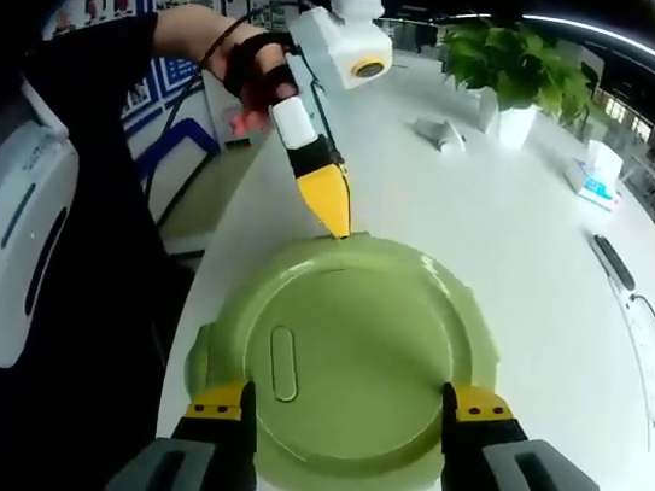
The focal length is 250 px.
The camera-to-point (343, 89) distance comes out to 199 mm.
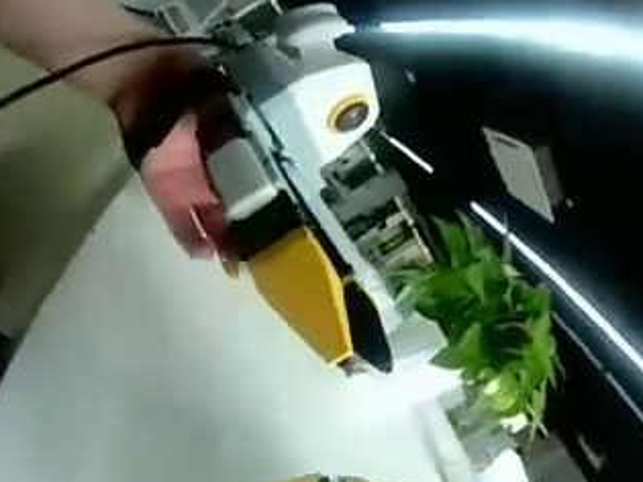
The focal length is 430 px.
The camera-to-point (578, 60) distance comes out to 2165 mm.
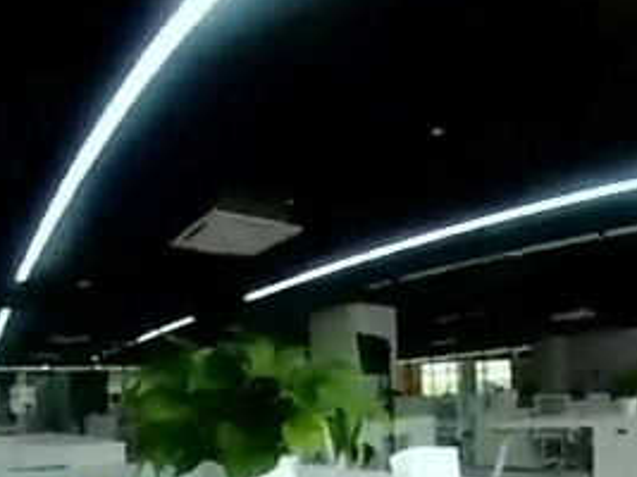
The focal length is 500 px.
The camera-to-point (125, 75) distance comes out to 2350 mm.
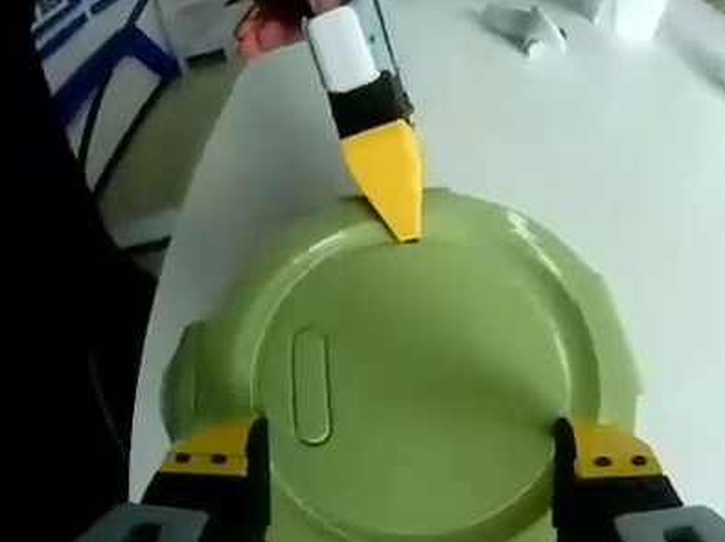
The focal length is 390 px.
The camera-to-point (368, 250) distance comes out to 163 mm.
